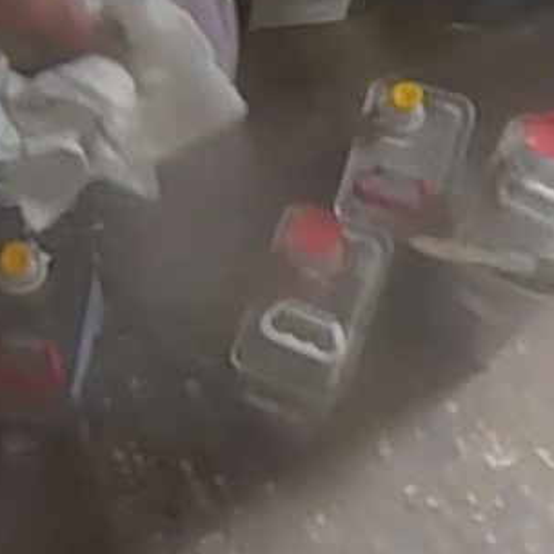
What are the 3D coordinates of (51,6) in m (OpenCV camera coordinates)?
(-0.113, -0.136, 0.630)

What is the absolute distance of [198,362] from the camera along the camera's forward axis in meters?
1.349

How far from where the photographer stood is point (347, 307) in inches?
45.67

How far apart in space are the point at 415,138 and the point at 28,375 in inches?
17.85

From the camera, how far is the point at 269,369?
3.744 feet

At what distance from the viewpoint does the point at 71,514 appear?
1309 mm

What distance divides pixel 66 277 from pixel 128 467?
0.205m

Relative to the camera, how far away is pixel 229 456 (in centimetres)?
133.4

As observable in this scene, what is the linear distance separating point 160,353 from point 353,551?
10.91 inches

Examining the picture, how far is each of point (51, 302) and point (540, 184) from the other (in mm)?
486

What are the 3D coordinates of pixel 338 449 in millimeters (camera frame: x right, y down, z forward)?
(63, 176, 1350)

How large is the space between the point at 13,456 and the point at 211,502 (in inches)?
8.10

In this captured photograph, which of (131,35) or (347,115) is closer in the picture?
(131,35)

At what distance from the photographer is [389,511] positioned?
1340 millimetres

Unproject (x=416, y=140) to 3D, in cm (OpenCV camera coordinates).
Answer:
(14.3, -14.0, 131.3)

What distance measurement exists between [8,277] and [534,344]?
57.8 centimetres

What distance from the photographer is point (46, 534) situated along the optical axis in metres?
1.303

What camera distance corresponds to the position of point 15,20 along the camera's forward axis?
63.0cm

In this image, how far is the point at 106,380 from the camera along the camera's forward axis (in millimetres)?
1337
